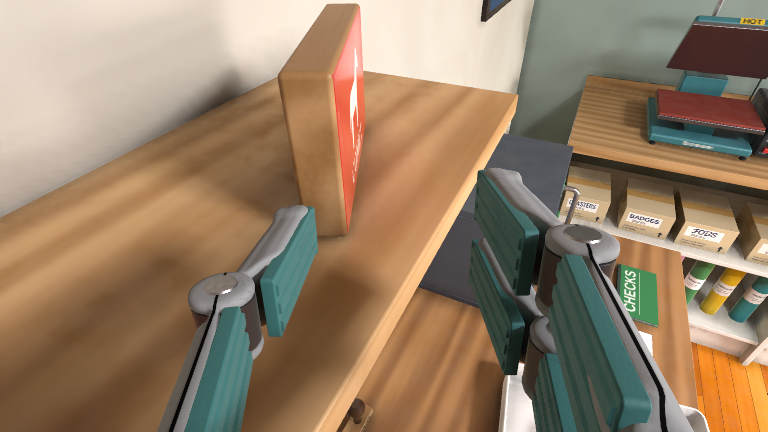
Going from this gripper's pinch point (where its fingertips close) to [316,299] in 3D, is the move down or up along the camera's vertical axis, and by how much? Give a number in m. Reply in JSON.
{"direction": "down", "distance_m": 0.027}

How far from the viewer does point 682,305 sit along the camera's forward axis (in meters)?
0.878

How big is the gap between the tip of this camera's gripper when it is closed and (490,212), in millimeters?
32

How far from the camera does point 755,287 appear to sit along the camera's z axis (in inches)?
62.95

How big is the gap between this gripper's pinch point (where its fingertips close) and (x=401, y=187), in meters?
0.132

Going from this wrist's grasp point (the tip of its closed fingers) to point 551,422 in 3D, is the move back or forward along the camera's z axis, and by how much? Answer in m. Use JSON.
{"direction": "back", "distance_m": 0.050}

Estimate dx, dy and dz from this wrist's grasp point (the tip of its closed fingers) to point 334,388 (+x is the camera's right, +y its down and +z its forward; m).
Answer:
(-0.022, 0.054, 0.023)

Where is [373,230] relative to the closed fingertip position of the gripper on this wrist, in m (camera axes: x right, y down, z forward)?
(-0.009, -0.003, 0.096)

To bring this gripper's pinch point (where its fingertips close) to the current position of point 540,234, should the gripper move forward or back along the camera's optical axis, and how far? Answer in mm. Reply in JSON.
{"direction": "back", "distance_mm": 31}

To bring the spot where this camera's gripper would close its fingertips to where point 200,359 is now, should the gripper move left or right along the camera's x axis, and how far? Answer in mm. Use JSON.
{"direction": "left", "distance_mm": 37}

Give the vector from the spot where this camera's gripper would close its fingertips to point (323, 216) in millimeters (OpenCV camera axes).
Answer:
(-35, -11, 81)

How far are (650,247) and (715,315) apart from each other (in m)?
1.082

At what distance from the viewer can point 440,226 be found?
229mm

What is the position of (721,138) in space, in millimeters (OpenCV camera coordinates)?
(1163, -267, 1394)

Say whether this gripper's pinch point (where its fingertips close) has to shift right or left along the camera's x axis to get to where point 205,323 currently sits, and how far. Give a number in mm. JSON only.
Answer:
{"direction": "left", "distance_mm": 42}

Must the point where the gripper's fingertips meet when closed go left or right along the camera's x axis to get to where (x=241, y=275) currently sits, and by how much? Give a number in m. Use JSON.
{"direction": "left", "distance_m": 0.038}

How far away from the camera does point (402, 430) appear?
68.1 centimetres

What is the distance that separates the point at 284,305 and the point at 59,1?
0.261 meters

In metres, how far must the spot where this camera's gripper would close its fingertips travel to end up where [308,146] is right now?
0.080

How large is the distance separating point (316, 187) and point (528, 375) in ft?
0.432
